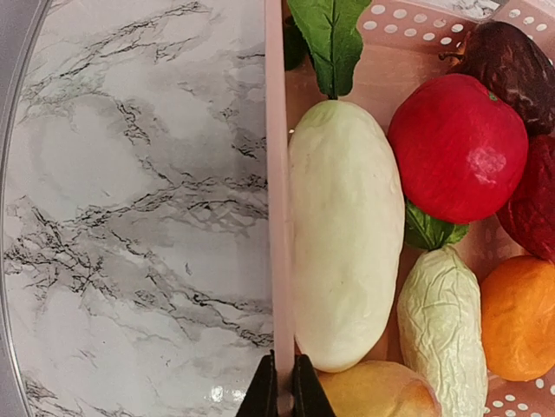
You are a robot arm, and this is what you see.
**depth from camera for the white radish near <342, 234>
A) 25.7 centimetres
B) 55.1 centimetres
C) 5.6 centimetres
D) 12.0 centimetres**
D

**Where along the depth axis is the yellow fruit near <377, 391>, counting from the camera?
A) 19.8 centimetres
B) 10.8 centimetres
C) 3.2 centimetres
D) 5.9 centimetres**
B

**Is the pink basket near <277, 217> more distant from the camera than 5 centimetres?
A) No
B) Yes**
B

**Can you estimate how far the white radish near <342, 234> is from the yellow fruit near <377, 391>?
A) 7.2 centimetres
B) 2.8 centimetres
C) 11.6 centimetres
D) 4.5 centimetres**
A

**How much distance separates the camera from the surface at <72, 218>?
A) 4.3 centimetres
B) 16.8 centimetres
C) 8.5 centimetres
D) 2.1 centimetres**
B

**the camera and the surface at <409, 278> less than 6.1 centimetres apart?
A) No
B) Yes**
A

